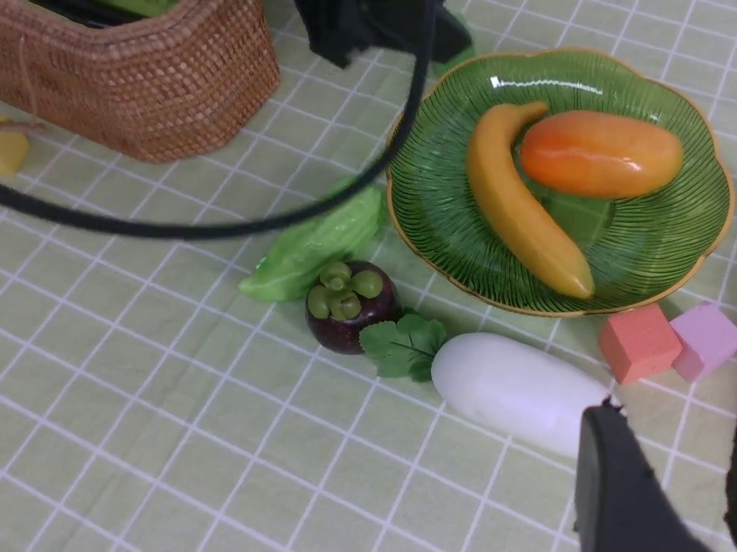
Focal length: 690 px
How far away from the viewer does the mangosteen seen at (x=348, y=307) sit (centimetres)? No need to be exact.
44

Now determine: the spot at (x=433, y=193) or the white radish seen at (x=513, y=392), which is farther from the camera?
spot at (x=433, y=193)

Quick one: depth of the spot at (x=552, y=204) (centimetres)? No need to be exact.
53

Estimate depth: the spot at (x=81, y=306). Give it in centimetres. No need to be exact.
53

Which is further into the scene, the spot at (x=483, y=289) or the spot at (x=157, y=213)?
spot at (x=157, y=213)

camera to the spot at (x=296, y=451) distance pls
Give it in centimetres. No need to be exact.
45

